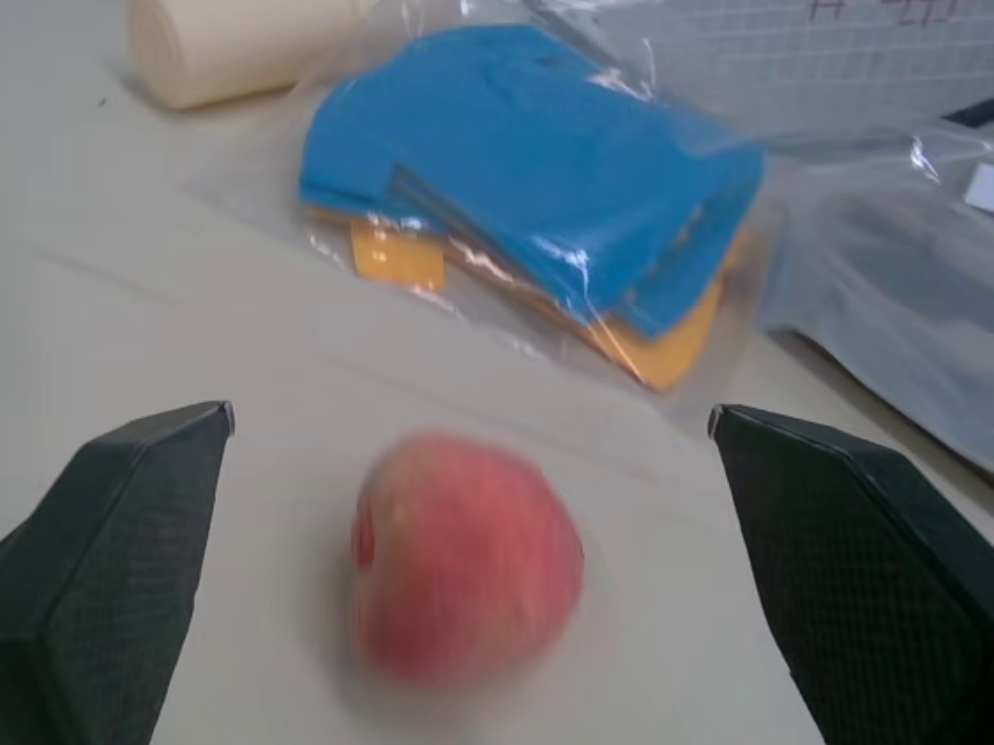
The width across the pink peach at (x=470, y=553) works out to 5.2 cm.
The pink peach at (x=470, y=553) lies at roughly 13.8 cm from the camera.
